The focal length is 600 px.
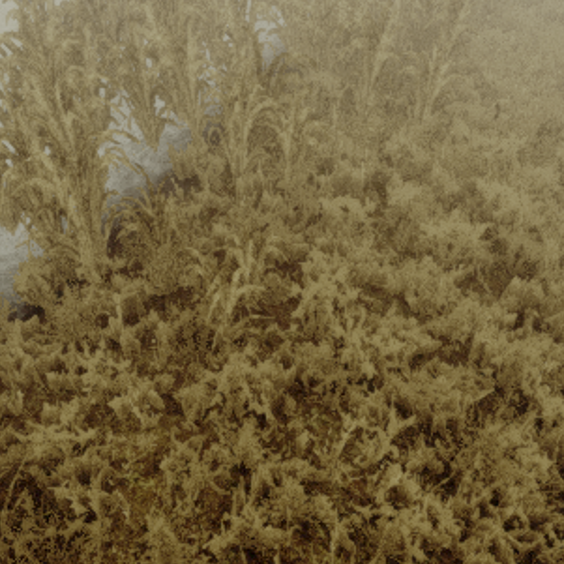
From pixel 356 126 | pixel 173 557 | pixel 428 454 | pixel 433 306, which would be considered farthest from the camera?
pixel 356 126

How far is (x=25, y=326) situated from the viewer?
5.38 metres

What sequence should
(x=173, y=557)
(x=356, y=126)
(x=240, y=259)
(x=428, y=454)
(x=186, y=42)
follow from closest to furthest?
(x=173, y=557)
(x=428, y=454)
(x=240, y=259)
(x=186, y=42)
(x=356, y=126)

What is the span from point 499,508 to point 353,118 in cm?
469

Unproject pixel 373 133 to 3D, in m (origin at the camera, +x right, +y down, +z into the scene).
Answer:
(1.07, -1.76, 6.88)

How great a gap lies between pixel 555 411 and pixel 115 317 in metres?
3.77

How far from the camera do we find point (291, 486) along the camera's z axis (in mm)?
4316

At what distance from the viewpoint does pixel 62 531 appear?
13.4ft

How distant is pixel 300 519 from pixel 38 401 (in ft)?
7.62

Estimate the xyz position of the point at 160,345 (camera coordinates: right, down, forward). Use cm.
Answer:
(-107, 52, 535)

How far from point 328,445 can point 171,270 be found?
209 centimetres

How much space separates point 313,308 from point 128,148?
145 inches

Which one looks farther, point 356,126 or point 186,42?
point 356,126

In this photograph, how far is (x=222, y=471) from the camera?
4667 mm

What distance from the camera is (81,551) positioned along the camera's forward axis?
175 inches

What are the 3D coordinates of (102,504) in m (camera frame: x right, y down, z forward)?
(-1.30, 1.57, 4.57)

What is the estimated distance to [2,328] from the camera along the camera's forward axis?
522cm

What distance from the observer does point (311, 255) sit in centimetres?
588

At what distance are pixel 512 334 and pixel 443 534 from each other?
1.67 meters

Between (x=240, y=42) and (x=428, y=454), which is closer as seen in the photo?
(x=428, y=454)

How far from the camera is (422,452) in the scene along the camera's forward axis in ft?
15.9

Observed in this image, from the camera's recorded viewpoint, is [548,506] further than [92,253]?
No

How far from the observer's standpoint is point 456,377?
5.03 metres
